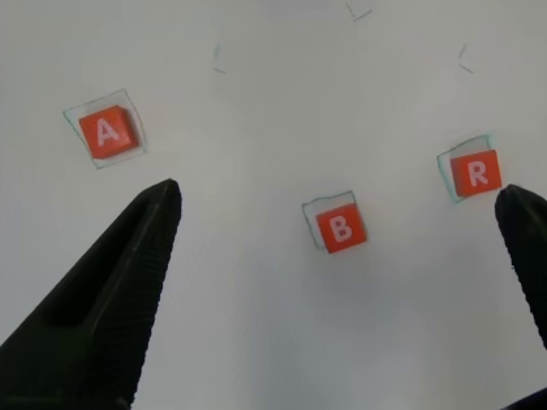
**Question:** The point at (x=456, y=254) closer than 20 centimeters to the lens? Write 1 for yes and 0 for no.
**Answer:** 0

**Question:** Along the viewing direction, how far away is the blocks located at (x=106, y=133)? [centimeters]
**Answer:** about 30.7 centimeters

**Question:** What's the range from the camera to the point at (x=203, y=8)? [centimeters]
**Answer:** about 31.5 centimeters

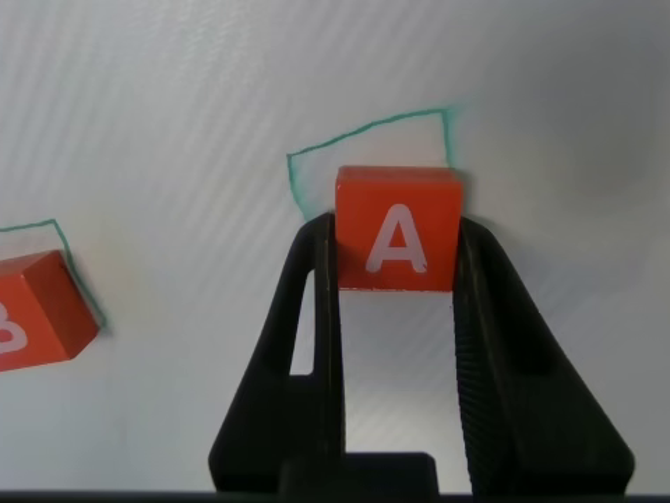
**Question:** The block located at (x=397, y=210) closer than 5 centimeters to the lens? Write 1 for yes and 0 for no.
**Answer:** 0

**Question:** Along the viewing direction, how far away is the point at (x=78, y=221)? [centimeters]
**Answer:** about 12.8 centimeters

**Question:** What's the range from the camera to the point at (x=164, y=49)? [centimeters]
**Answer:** about 10.8 centimeters

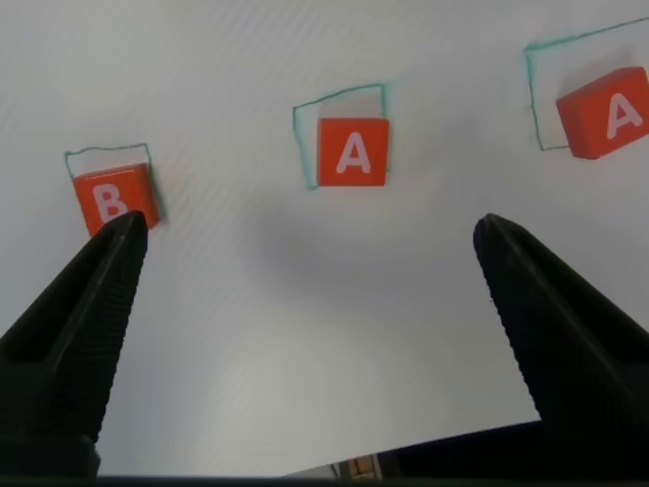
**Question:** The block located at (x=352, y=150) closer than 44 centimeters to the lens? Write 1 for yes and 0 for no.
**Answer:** 1

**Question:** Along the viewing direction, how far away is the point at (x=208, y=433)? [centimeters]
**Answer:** about 24.7 centimeters

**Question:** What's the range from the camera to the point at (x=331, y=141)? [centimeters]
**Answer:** about 19.2 centimeters

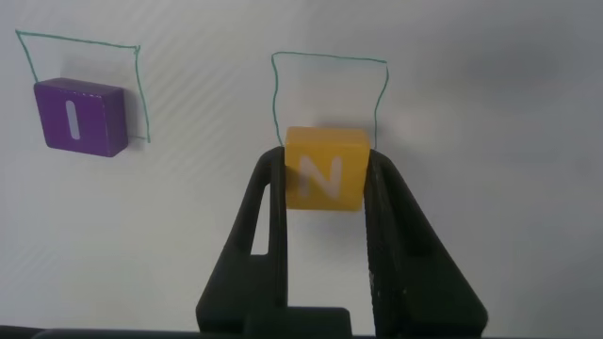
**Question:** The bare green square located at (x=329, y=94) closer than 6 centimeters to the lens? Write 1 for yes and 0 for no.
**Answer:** 0

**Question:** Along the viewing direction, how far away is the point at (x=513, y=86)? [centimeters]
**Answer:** about 13.2 centimeters

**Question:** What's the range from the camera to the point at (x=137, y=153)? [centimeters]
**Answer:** about 15.2 centimeters

